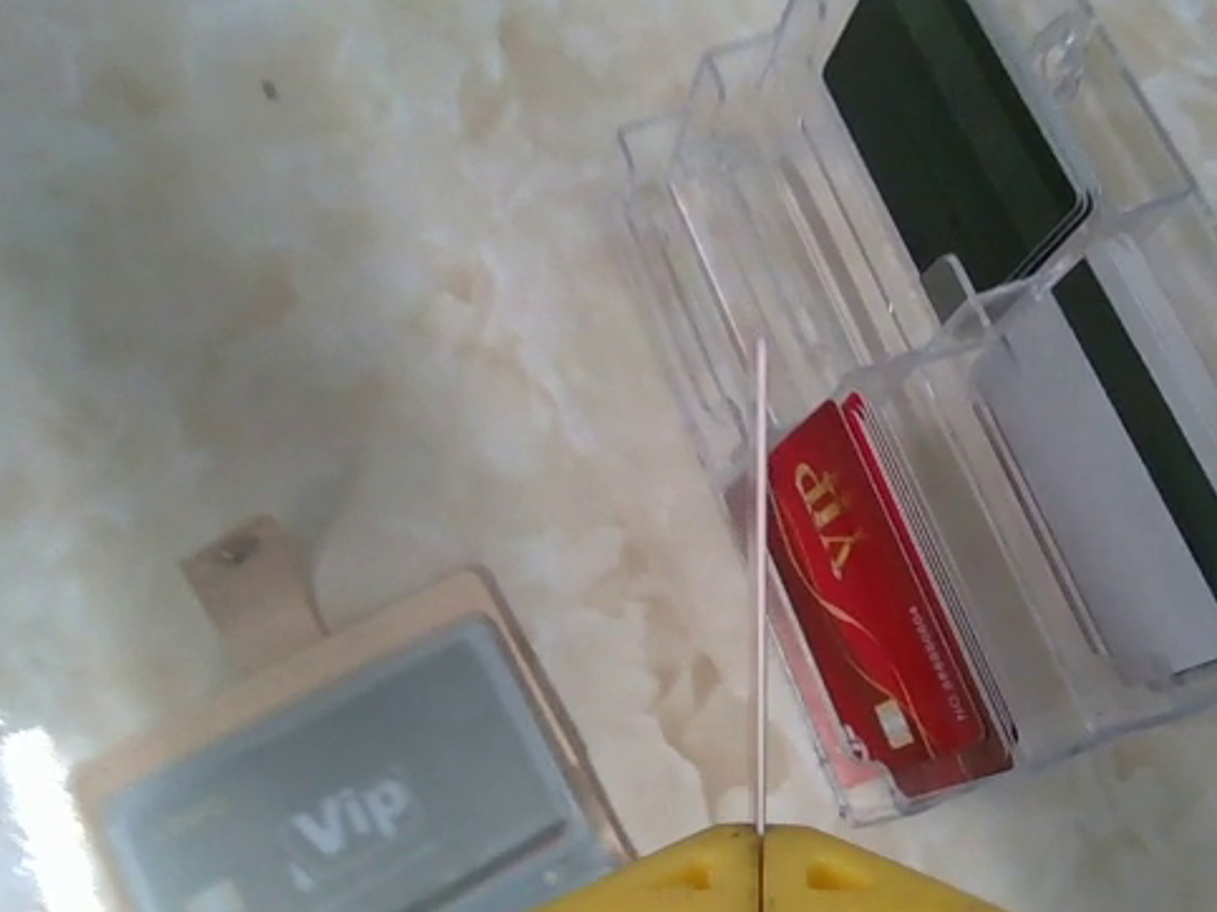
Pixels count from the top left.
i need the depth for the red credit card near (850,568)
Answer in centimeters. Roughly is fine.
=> 24
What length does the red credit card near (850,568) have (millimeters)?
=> 92
